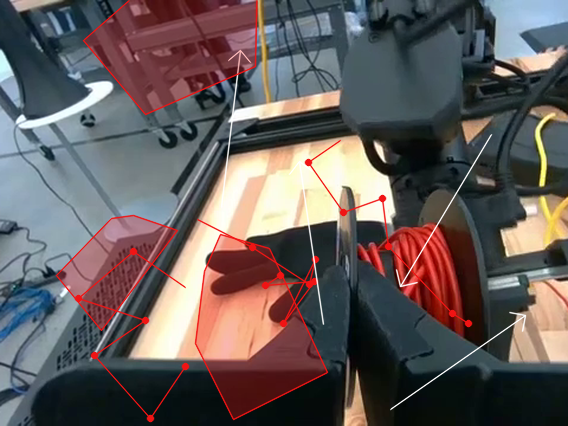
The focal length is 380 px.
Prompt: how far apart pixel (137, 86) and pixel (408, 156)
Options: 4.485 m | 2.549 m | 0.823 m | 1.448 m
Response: 2.549 m

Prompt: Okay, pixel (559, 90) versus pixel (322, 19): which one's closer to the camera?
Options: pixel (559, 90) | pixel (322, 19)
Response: pixel (559, 90)

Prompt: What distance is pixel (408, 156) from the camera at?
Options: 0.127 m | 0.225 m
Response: 0.225 m

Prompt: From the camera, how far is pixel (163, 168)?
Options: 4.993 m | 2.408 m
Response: 2.408 m

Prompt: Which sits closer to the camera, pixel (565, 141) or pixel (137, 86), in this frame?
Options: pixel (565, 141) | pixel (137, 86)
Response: pixel (565, 141)

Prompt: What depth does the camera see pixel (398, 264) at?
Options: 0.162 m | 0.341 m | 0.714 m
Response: 0.162 m

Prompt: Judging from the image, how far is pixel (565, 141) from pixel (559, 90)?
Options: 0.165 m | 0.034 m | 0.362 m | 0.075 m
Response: 0.165 m

